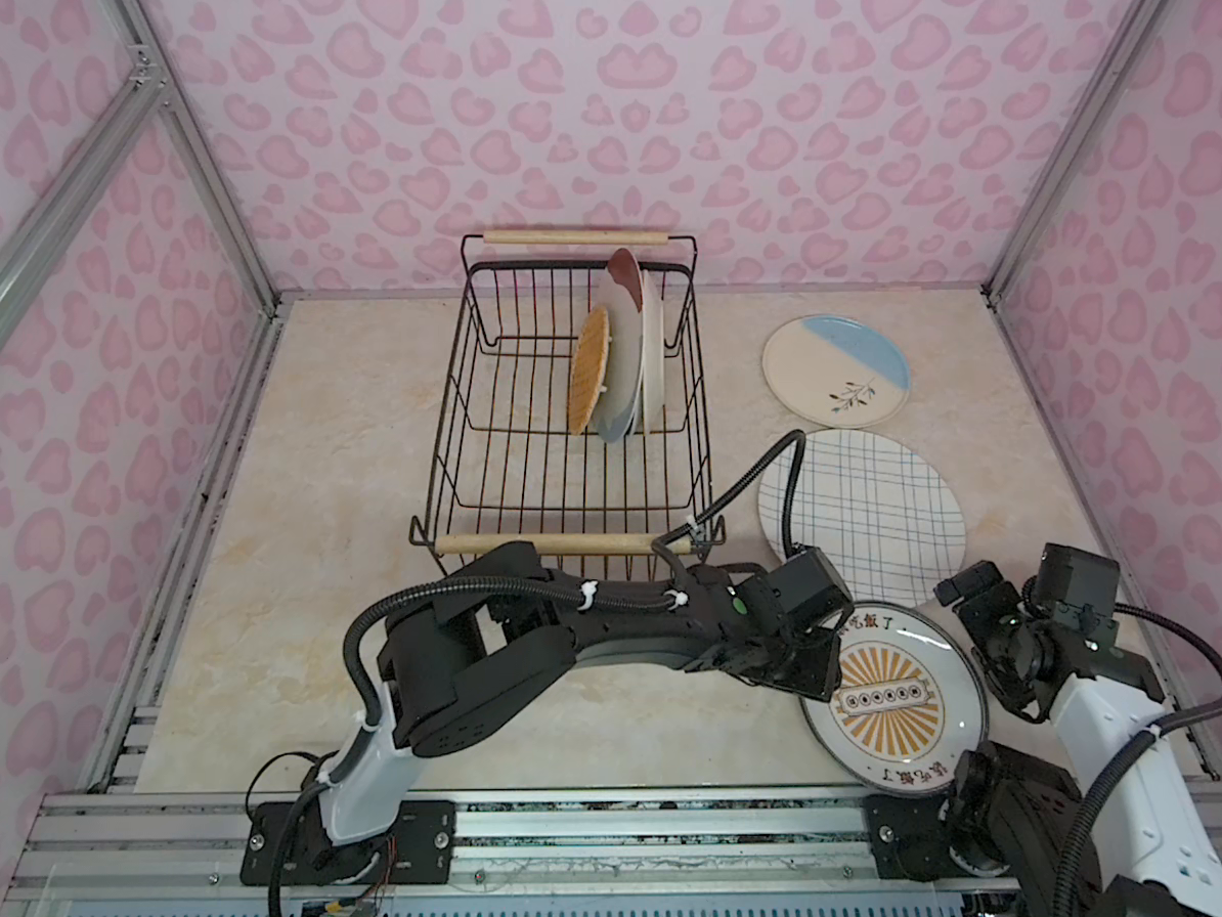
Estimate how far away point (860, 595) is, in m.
0.90
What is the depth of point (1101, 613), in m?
0.65
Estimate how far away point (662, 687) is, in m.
0.84
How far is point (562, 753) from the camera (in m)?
0.81
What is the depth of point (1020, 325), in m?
1.23
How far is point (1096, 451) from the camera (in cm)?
105.0
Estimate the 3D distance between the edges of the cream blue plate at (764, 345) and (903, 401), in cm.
21.1
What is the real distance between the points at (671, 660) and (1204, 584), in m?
0.68
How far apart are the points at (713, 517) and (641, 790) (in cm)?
29.7
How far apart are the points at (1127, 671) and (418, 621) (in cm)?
53.6
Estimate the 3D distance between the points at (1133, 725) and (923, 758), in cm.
30.0
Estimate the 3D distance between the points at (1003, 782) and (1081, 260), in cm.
73.1
